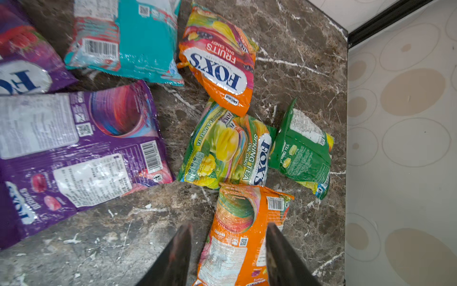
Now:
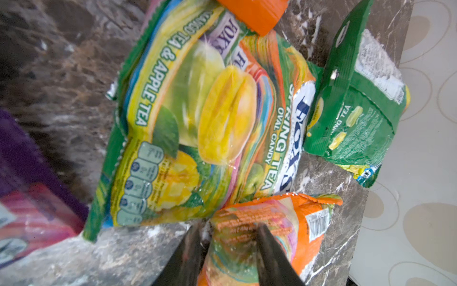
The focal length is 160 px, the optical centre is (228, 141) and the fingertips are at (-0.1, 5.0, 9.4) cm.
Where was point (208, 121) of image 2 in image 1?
[219, 145]
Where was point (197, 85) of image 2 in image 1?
[216, 133]
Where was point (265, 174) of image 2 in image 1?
[243, 171]
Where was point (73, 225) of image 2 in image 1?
[171, 178]
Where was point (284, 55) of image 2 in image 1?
[251, 123]
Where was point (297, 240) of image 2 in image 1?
[259, 204]
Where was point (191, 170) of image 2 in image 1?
[213, 161]
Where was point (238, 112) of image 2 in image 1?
[230, 142]
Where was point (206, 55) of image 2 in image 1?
[220, 124]
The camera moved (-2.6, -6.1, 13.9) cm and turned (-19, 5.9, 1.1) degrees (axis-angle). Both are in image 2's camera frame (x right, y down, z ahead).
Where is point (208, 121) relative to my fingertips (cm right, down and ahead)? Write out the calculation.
In image 1: (219, 145)
Lens distortion: small
Corrected for the turn = (219, 145) rotated by (19, -5.9, -1.1) degrees = (201, 90)
Shift in y = 90 − 121 = -31 px
Pixels from centre = 90 − 141 = -51 px
Depth = (focal length × move down − pixels from centre × move ahead) ÷ shift = (160 × (-6.1) − (-51) × 13.9) ÷ (-31) = (-976 − (-708.9)) ÷ (-31) = -267.1 ÷ (-31) = 8.6 cm
Right of the camera = (x − centre x) × depth ÷ focal length = (208 − 228) × 8.6 ÷ 160 = -1.1 cm
Down from the camera = (y − centre y) × depth ÷ focal length = (121 − 141) × 8.6 ÷ 160 = -1.1 cm
From the fingertips = (right, down, depth) − fingertips = (-1.1, -1.1, 8.6) − (-0.1, 5.0, 9.4) = (-1.0, -6.1, -0.8) cm
Between the fingers? no
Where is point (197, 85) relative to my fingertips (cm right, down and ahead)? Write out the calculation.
In image 1: (216, 133)
Lens distortion: small
Corrected for the turn = (216, 133) rotated by (19, -5.9, -1.1) degrees = (197, 77)
Shift in y = 77 − 85 = -8 px, too small to triangulate
Depth by eye ≈ 7.6 cm
Right of the camera ≈ -1.5 cm
Down from the camera ≈ -2.5 cm
From the fingertips = (right, down, depth) − fingertips = (-1.5, -2.5, 7.6) − (-0.1, 5.0, 9.4) = (-1.4, -7.5, -1.8) cm
Between the fingers? no
